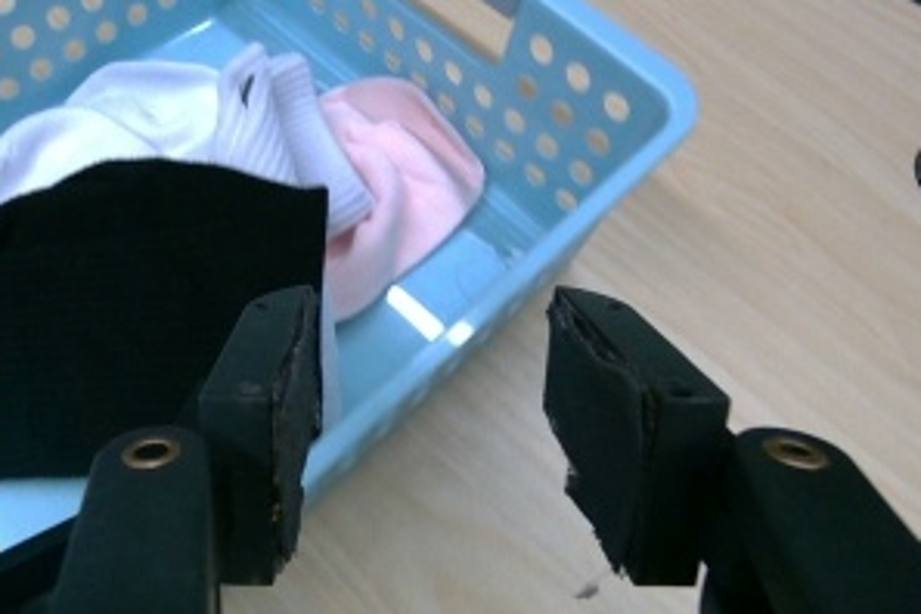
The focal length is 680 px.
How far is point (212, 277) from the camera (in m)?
0.194
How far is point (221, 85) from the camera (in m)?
0.220
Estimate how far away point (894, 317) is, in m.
0.250
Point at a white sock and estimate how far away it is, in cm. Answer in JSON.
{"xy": [324, 165], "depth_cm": 23.5}
